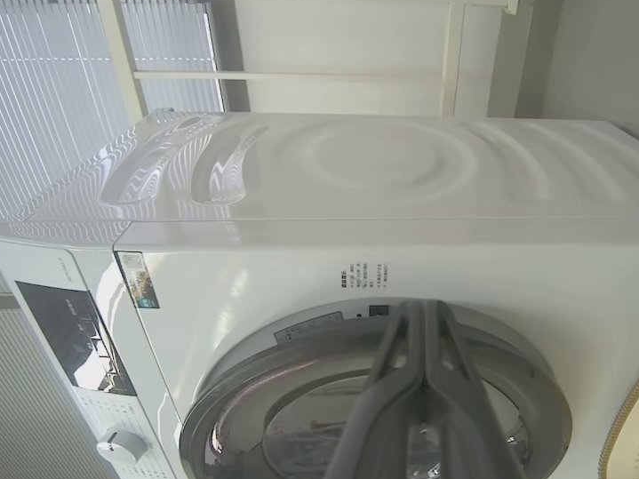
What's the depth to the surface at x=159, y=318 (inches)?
Estimated at 18.9 in.
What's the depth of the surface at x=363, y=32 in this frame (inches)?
49.9 in from the camera.
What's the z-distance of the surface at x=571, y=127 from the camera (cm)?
The depth is 73.9 cm.
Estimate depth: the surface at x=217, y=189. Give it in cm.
54.2 cm.
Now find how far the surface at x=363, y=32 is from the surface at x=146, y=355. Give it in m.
~1.079 m
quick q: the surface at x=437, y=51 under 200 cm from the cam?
yes
